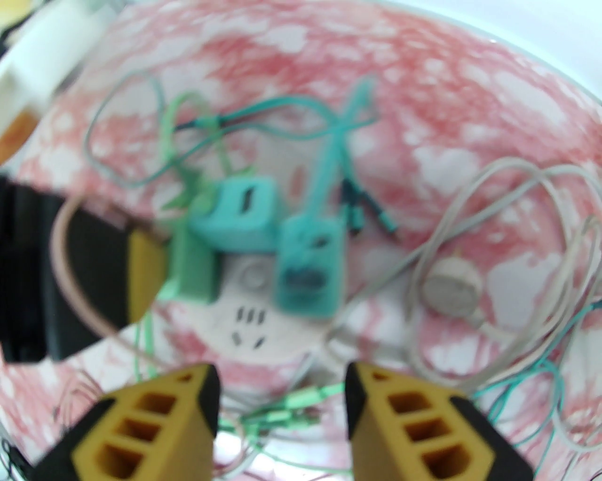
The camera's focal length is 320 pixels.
- Tell me the sideways offset of the round white plug at (452, 287) relative to the end effector.
- Right by 0.089 m.
- What's the remaining forward stroke to the round white plug at (452, 287)?
- 0.059 m.
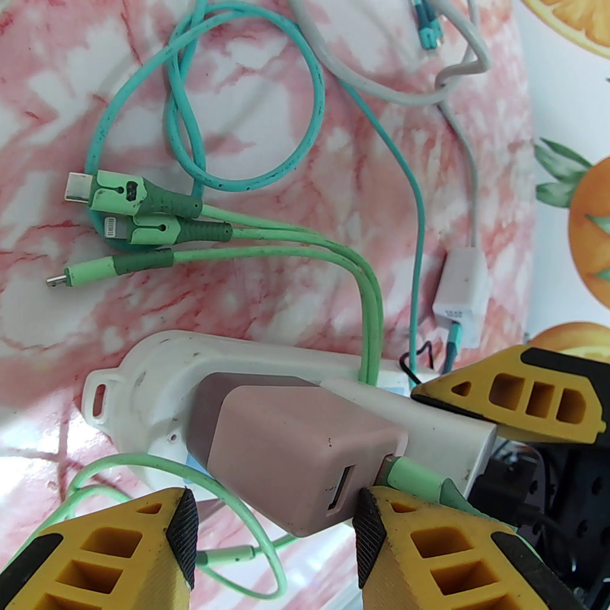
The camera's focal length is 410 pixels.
- Tell me the sideways offset of the white charger at (460, 298) relative to the end effector.
- Right by 0.127 m.
- What's the remaining forward stroke to the white charger at (460, 298)?
- 0.140 m.
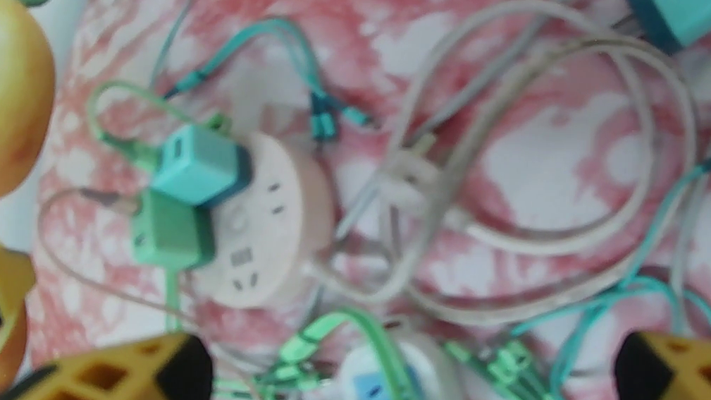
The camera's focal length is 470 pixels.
- Tell me the sideways offset of the power strip at (428, 379) relative to the end effector.
- Right by 0.004 m.
- What's the remaining forward stroke to the power strip at (428, 379)?
- 0.063 m.
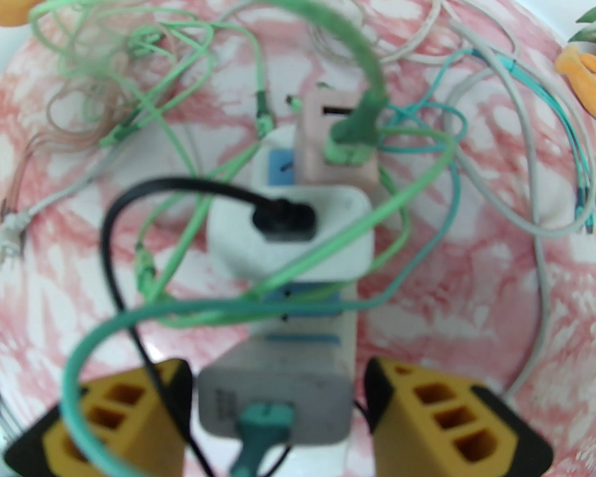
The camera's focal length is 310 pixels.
- Tell me the sideways offset of the white power strip relative to the end effector.
- Right by 0.029 m.
- What's the remaining forward stroke to the white power strip?
- 0.042 m.
